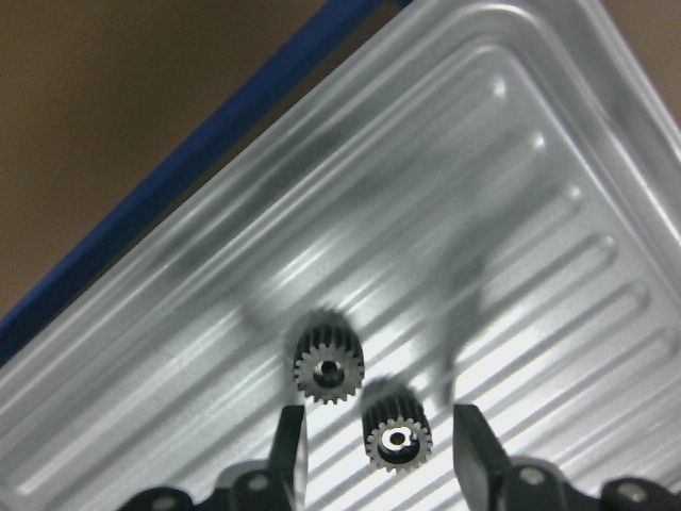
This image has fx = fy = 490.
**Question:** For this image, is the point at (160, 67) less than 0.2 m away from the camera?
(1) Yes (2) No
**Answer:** (1) Yes

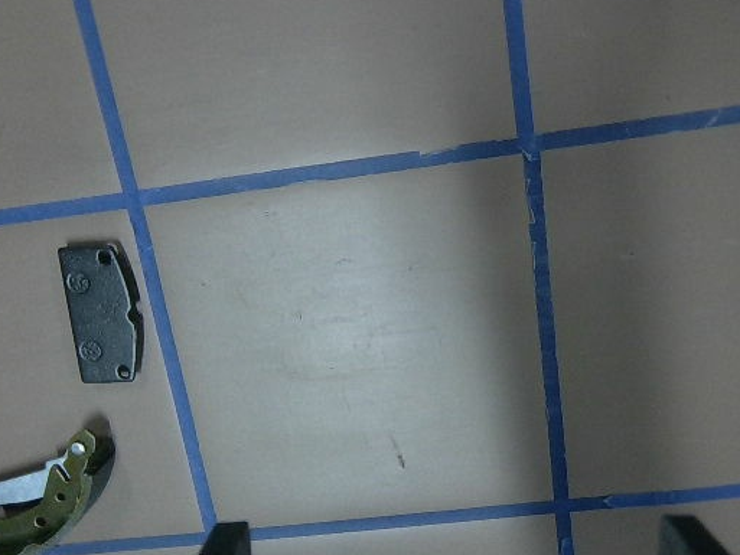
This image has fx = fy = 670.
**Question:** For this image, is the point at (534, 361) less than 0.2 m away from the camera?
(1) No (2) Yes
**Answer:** (1) No

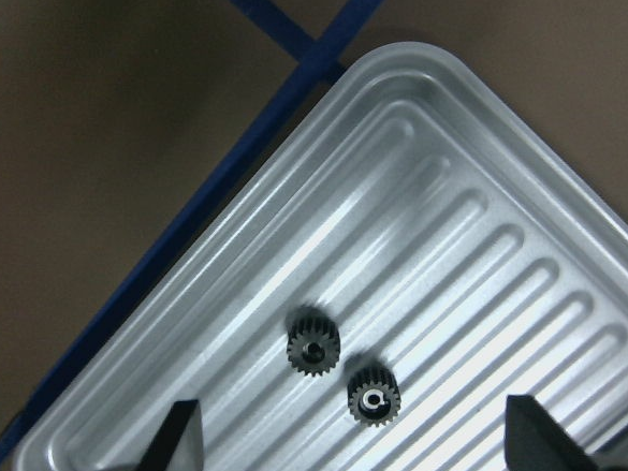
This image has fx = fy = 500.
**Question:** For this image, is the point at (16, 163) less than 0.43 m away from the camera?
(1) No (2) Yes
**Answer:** (2) Yes

